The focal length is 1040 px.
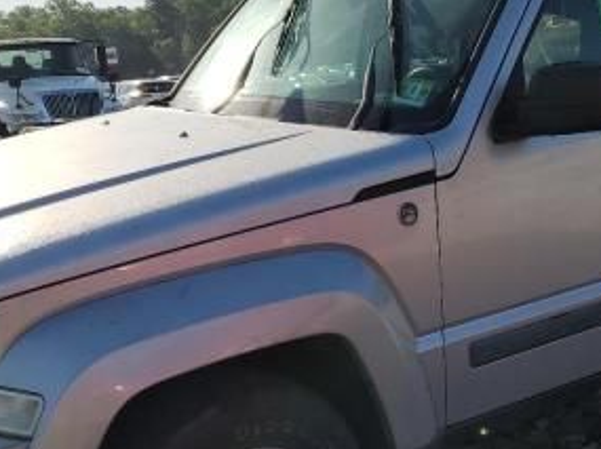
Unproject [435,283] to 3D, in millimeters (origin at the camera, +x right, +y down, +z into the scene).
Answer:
(408, 179, 3127)

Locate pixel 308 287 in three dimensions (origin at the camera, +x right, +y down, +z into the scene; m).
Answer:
(0.02, 0.17, 2.81)

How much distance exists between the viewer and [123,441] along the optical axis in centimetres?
268

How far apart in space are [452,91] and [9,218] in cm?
136

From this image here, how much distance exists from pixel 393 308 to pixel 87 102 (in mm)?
15246

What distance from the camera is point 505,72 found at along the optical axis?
10.7 ft

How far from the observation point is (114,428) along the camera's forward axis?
2698mm

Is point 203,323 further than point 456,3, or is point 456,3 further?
point 456,3

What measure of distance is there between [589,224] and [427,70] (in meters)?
0.76

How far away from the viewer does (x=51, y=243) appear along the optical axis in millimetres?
2640

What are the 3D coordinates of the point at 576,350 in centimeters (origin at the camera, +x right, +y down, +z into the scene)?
(94, 43, 349)

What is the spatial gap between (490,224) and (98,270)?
124 centimetres

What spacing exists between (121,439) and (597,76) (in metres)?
1.71

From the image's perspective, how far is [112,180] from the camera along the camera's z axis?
3.08 metres

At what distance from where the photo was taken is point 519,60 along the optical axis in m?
3.30

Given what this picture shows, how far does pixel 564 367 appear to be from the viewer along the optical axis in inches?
137

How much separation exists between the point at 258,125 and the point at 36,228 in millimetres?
1077

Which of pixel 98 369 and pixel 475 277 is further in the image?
pixel 475 277

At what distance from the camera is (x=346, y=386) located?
3.08 metres

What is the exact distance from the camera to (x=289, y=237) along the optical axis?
2.86 meters
